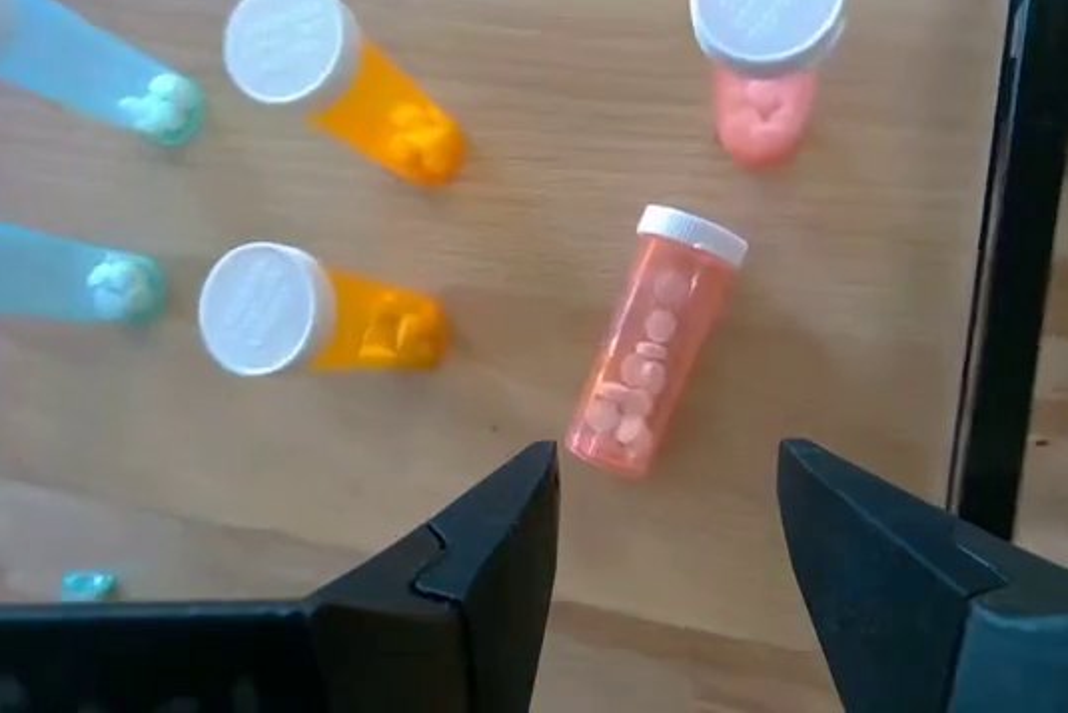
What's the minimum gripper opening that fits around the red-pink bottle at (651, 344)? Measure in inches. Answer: The real width of the red-pink bottle at (651, 344) is roughly 0.9 inches.
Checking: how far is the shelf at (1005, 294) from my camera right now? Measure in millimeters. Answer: The distance between the lens and the shelf at (1005, 294) is 124 millimeters.
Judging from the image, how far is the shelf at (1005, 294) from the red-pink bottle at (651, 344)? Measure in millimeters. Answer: The shelf at (1005, 294) and the red-pink bottle at (651, 344) sit about 77 millimeters from each other.
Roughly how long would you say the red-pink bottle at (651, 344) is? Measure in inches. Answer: The actual length of the red-pink bottle at (651, 344) is close to 2.5 inches.
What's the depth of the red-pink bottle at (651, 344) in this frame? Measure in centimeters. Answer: Looking through the camera, the red-pink bottle at (651, 344) is about 16.2 centimeters away.
